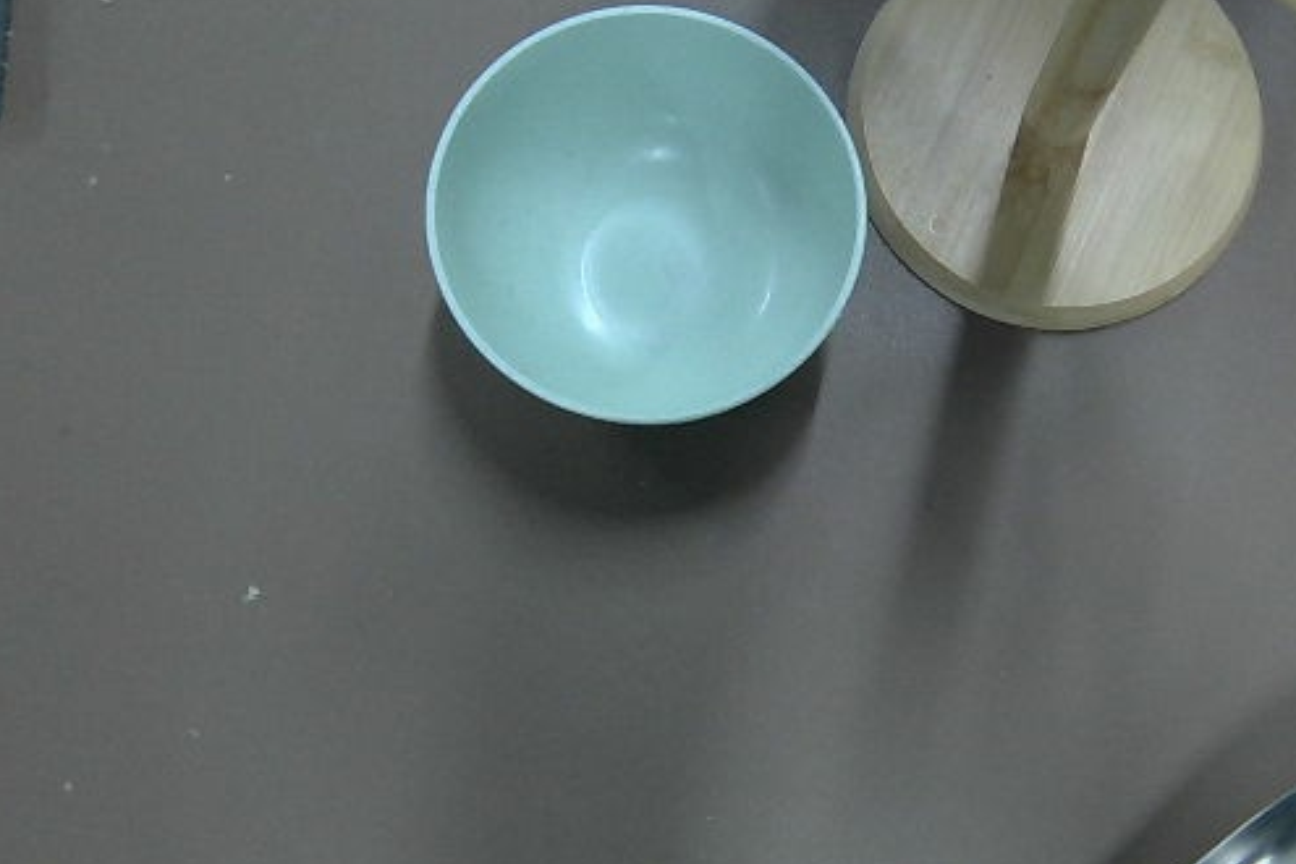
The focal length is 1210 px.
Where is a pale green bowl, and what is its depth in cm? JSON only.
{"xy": [645, 184], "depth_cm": 41.7}
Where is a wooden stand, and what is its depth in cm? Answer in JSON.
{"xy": [1053, 103], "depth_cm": 39.9}
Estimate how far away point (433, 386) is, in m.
0.417
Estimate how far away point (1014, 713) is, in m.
0.411
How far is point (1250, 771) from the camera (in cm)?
41.2
